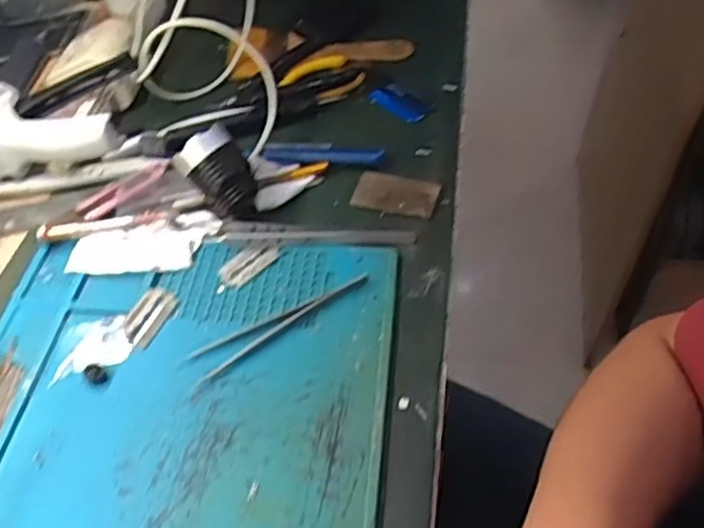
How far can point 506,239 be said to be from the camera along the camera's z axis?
1.86 m

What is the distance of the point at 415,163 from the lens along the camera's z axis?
528 millimetres

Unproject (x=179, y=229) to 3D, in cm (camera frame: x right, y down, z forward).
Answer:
(-12.1, -2.4, 48.1)

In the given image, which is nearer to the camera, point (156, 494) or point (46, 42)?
point (156, 494)

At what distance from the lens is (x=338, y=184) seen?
513 millimetres

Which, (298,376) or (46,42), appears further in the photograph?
(46,42)

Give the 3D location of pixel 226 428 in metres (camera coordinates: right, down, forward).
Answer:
(-0.070, 0.092, 0.386)

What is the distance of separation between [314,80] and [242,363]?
27.7cm

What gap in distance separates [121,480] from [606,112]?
1.51 meters

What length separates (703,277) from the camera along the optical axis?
1192 millimetres

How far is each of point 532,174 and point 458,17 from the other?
4.027 feet

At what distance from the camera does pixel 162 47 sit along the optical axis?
518 mm

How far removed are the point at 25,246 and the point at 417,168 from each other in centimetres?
28.7

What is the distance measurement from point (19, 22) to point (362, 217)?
16.49 inches

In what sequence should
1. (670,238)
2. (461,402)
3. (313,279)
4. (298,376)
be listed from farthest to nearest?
(670,238) → (461,402) → (313,279) → (298,376)

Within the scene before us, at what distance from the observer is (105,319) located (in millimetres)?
436

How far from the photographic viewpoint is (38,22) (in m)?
0.66

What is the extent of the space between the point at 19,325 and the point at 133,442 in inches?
4.66

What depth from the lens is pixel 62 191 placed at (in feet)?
1.71

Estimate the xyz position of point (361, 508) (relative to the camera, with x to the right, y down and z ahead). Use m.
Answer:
(0.005, 0.125, 0.352)

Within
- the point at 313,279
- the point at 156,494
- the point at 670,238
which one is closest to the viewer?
the point at 156,494

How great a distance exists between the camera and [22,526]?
0.35m

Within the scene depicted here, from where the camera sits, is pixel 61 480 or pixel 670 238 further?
pixel 670 238
